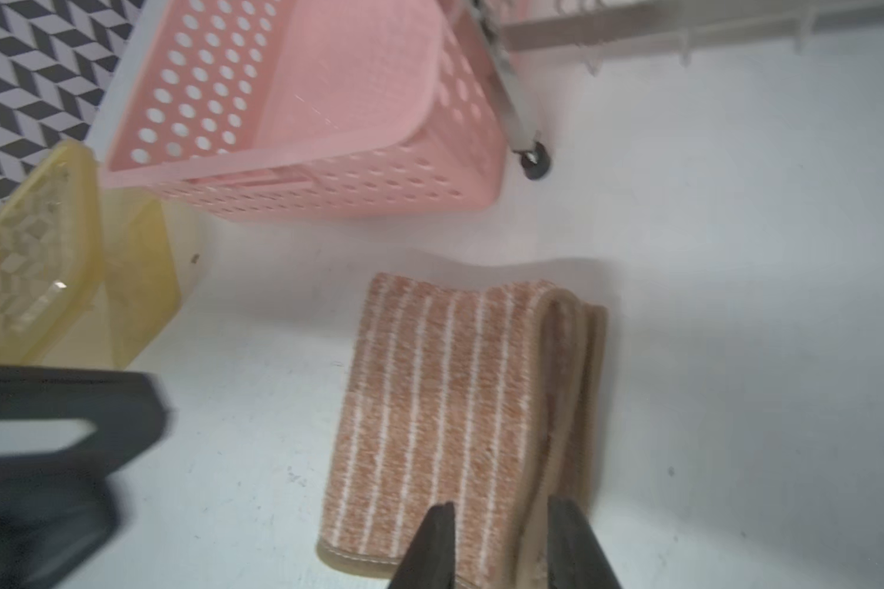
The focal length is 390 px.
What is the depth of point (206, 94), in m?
0.301
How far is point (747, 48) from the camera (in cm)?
18.0
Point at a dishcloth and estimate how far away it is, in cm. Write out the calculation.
Position in the image: (468, 409)
Edges: (341, 415), (591, 465)
Size in the image = √((591 - 341)² + (465 - 415)²) = 255 px
True size ≈ 11.8 cm
Distance = focal length · true size / size in the image = 390 · 11.8 / 255 = 18.0 cm
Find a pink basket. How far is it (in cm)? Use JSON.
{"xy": [308, 105], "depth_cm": 30.4}
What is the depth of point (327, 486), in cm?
19.5
